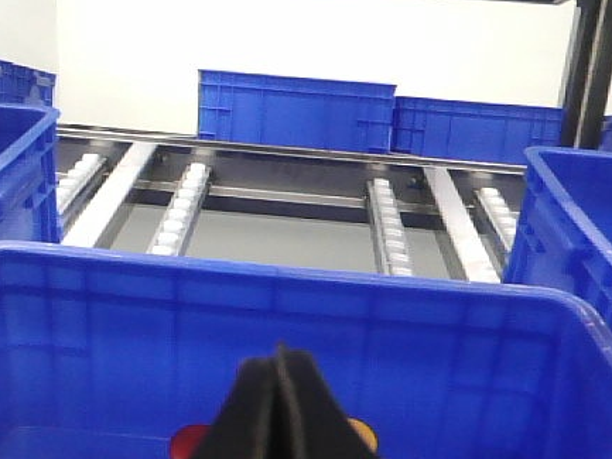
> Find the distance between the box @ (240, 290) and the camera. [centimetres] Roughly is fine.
49cm
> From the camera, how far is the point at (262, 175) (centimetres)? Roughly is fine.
117cm
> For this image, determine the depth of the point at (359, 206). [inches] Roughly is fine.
46in
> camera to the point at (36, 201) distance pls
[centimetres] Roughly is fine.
73cm
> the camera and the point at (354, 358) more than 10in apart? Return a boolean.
true
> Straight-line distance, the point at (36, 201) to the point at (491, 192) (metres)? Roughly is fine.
0.72m
